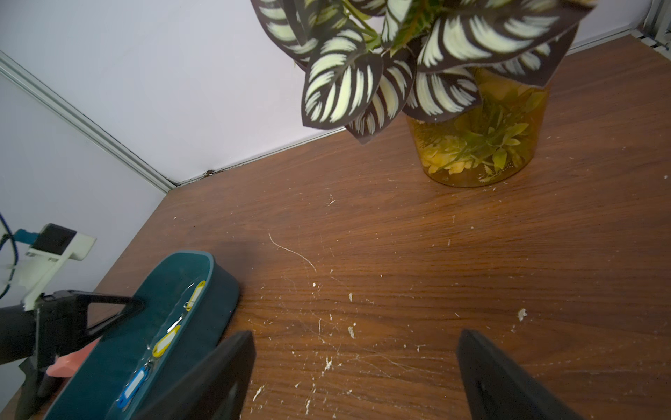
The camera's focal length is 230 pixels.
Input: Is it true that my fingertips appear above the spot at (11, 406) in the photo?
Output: yes
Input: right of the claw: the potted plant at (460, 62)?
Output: yes
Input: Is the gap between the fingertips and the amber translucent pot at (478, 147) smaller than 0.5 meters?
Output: yes
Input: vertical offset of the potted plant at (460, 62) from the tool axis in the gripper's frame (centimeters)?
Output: up 9.6 centimeters
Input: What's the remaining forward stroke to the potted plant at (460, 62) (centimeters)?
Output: approximately 5.6 centimeters
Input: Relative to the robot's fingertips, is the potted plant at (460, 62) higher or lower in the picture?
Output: higher
